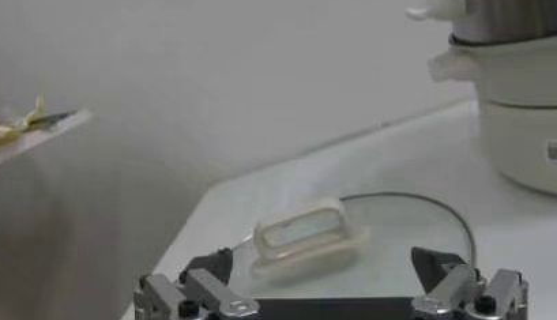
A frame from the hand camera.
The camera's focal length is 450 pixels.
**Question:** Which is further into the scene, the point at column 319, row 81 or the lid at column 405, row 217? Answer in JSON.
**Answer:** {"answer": "point at column 319, row 81"}

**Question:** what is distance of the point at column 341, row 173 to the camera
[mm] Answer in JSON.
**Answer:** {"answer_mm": 638}

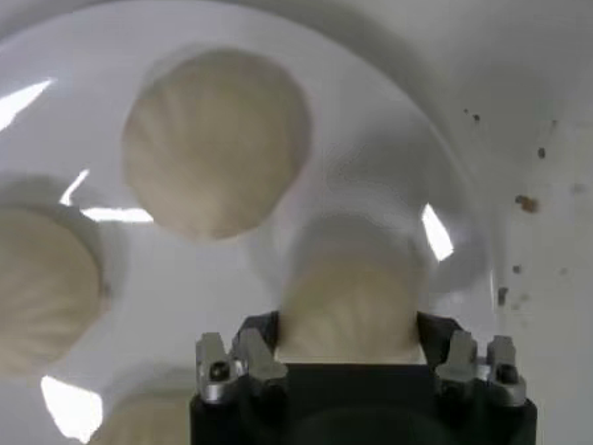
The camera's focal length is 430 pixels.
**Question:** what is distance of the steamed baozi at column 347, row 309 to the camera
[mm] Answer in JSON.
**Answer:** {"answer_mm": 209}

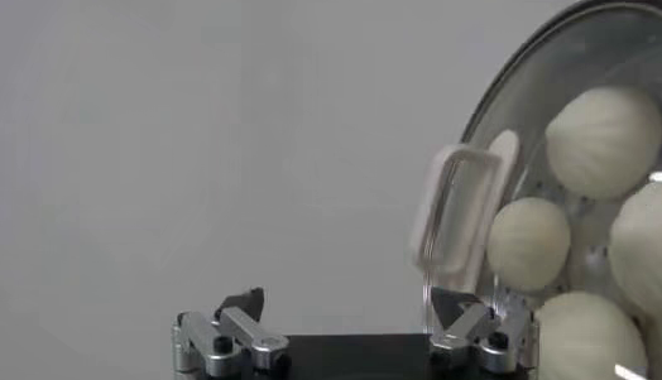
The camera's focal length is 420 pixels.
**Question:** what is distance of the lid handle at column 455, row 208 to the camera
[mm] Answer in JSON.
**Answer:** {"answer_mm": 404}

